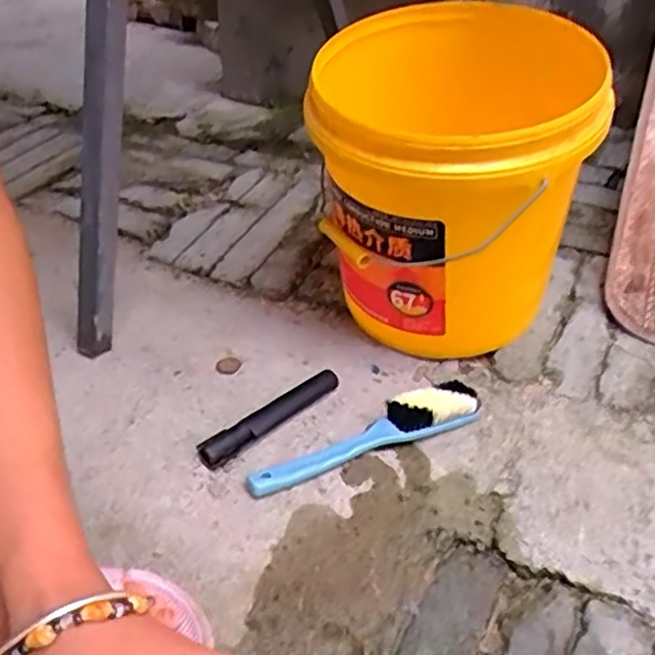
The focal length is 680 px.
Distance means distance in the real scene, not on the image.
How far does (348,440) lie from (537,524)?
0.177 meters

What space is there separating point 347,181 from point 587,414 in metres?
0.319

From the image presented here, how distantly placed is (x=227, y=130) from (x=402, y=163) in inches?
26.94

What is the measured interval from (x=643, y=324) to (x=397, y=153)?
359mm

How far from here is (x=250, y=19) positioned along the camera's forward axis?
3.900 ft

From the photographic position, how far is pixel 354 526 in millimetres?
555

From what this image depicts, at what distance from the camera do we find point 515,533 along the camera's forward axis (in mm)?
542

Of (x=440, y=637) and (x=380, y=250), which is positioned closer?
(x=440, y=637)

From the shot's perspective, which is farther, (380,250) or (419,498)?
(380,250)

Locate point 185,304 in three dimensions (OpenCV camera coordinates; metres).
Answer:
(-0.168, -0.027, 0.813)

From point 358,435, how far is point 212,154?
25.10 inches

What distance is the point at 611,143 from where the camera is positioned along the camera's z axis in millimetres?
996

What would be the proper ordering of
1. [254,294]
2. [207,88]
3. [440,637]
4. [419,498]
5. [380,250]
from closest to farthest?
[440,637]
[419,498]
[380,250]
[254,294]
[207,88]

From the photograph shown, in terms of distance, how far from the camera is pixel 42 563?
0.815 feet

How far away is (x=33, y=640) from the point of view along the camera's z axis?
0.229m

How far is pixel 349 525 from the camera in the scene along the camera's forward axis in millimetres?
556

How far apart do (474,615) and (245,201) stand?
0.657m

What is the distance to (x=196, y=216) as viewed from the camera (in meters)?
0.948

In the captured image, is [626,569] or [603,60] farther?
[603,60]

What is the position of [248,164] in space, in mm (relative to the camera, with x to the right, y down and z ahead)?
(-121, -251, 1063)

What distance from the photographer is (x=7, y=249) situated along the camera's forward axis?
319 mm

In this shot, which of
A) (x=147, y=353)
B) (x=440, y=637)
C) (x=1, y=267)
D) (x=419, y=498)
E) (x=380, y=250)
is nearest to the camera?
(x=1, y=267)

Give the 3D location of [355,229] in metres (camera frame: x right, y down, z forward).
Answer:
(0.027, -0.094, 0.659)
